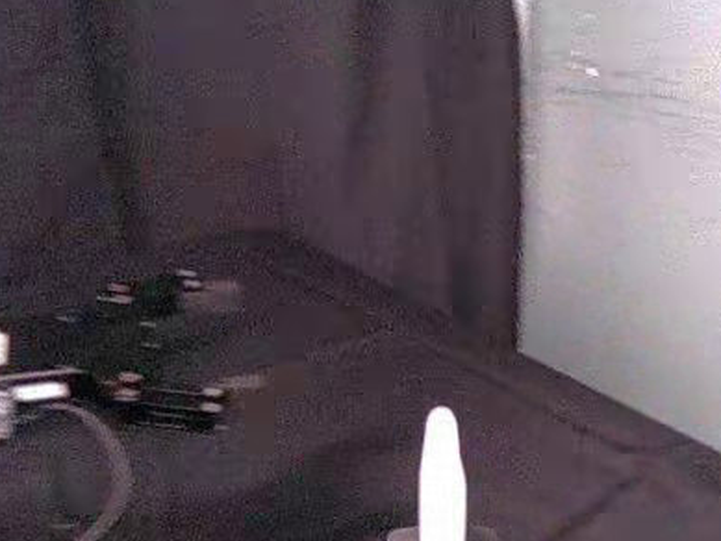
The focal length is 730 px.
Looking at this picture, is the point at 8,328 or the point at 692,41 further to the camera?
the point at 692,41

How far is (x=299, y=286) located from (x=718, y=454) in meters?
0.431

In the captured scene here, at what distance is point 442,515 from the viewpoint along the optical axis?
0.143m

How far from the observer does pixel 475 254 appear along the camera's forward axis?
3.148 ft

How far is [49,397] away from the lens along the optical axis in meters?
0.384

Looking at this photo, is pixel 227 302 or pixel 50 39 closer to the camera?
pixel 227 302

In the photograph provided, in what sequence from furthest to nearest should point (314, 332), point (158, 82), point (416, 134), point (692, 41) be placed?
point (416, 134) > point (158, 82) > point (692, 41) > point (314, 332)

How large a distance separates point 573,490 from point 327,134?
1.886 feet

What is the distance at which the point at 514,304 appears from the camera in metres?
0.986

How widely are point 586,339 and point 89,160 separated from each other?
63.7 cm

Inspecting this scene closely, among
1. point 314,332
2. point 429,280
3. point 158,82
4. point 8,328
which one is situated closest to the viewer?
point 8,328

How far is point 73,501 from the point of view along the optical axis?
0.464 m

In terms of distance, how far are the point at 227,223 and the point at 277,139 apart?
0.121m

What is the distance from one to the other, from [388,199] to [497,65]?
8.38 inches

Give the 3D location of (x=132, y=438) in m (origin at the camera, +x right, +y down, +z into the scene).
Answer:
(-0.161, 0.119, 0.522)

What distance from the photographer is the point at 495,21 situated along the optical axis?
0.851 m

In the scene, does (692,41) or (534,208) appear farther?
(534,208)

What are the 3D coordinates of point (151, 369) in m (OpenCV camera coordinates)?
(-0.110, 0.052, 0.390)

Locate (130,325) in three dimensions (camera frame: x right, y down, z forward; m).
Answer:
(-0.128, 0.031, 0.414)

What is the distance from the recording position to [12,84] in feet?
2.436

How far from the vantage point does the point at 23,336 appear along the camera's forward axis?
1.286ft

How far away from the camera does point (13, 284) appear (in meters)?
0.812

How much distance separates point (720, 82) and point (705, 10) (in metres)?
0.071
